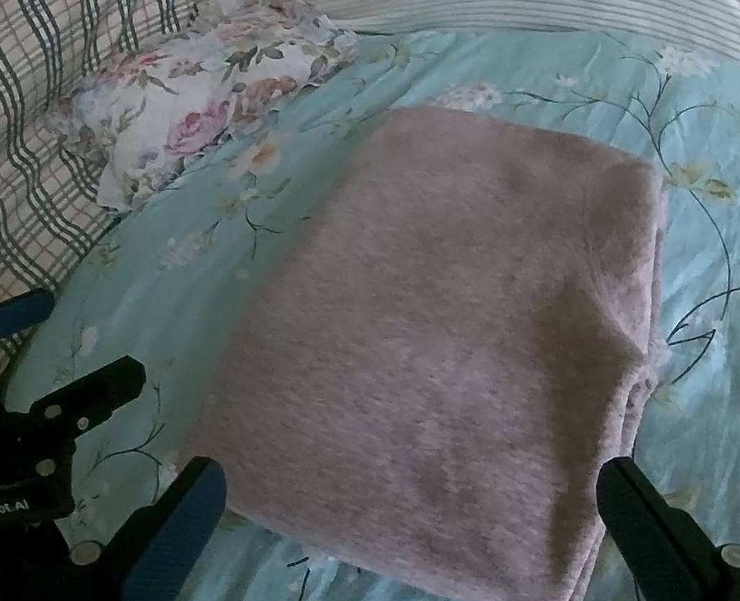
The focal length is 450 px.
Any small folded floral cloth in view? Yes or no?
Yes
